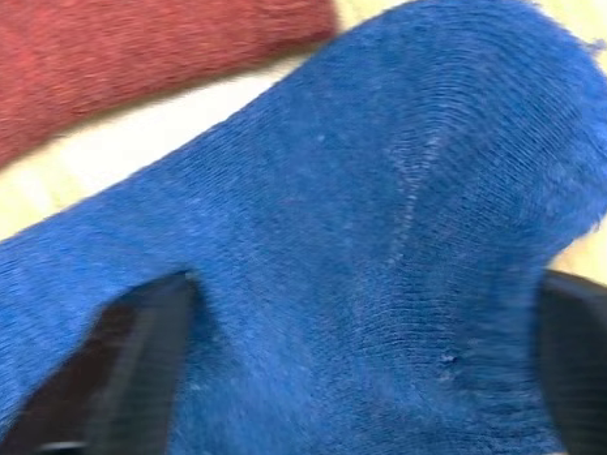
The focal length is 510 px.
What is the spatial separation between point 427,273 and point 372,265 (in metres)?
0.011

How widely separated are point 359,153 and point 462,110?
0.021 m

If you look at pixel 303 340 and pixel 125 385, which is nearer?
pixel 125 385

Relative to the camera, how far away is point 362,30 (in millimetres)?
99

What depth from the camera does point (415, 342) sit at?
0.325 ft

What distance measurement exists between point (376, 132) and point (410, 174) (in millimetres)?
10

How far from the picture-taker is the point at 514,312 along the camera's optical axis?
95 mm

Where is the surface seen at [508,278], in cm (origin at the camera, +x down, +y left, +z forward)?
(1.0, -3.8, 9.5)

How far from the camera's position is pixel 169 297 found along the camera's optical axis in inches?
3.53

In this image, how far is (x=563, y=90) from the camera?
95 millimetres

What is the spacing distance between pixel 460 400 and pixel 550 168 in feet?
0.154

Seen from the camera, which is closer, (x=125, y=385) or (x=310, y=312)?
(x=125, y=385)

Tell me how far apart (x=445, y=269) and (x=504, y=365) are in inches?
0.82

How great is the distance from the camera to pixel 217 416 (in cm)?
10.1

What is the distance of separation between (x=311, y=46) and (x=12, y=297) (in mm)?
76

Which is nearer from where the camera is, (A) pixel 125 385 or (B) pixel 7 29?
(A) pixel 125 385

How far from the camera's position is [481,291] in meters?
0.096

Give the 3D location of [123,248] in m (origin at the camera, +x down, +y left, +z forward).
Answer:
(0.004, 0.036, 0.103)

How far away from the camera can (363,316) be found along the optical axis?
0.329ft

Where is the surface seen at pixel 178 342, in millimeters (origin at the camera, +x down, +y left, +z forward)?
(20, 22, 91)

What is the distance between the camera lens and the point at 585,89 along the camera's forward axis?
96 mm
